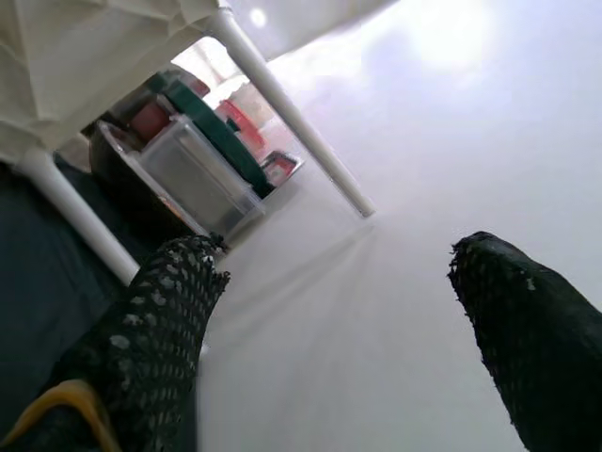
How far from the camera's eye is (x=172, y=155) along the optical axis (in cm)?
84.2

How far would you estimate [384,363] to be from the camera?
42.3 cm

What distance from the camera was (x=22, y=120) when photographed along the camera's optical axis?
1.480 feet

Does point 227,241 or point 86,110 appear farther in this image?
point 227,241

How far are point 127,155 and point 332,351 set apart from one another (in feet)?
2.06

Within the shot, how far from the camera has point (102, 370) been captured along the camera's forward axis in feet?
0.20

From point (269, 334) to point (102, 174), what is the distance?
0.56m

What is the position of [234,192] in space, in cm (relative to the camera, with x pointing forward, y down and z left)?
(89.2, -6.8, 15.8)

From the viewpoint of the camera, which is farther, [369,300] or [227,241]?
[227,241]

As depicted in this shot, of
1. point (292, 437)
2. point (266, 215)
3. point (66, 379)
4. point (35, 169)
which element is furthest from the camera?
point (266, 215)

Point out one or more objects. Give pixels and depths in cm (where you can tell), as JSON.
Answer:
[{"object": "dark round pot", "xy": [118, 170], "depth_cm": 83.4}, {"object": "clear storage box", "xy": [194, 174]}]

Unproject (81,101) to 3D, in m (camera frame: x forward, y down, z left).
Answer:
(0.496, -0.157, 0.288)

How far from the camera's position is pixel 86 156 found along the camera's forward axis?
2.922 feet

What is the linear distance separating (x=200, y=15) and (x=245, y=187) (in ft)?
1.43

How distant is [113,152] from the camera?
833 millimetres

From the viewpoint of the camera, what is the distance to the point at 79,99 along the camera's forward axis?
19.23 inches

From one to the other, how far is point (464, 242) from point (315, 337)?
0.45 m

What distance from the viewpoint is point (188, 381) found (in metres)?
0.07
